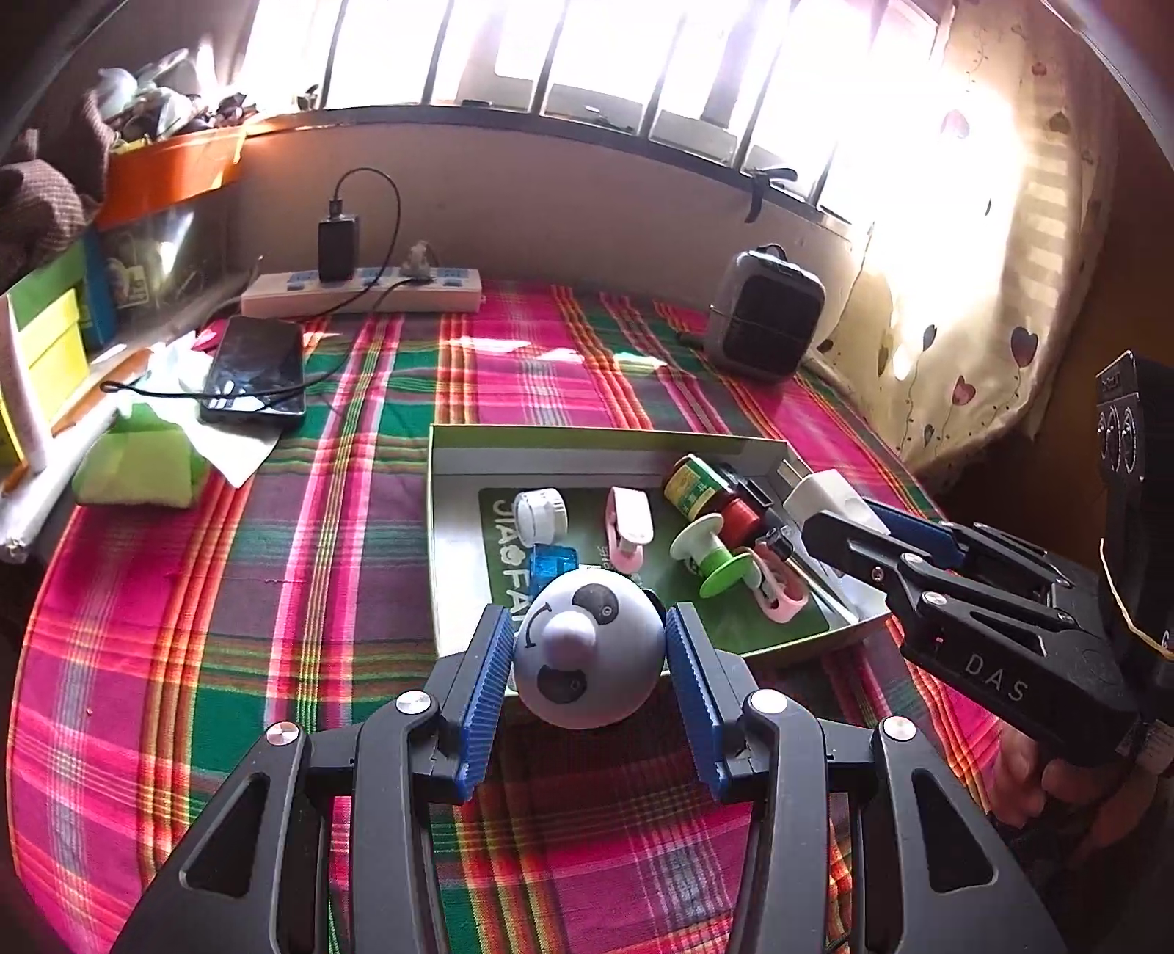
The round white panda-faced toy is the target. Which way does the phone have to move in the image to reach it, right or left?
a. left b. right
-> b.
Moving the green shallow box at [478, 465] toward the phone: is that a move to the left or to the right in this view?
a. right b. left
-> b.
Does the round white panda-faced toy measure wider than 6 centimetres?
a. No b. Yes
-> a.
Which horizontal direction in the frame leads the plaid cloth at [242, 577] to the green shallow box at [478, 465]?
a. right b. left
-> a.
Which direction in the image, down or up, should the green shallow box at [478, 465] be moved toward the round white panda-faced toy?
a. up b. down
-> b.
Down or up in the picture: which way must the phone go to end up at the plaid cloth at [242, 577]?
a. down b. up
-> a.
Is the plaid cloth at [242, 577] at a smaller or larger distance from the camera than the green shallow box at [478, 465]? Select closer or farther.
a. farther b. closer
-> b.
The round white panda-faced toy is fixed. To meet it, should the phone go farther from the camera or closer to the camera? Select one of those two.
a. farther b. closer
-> b.
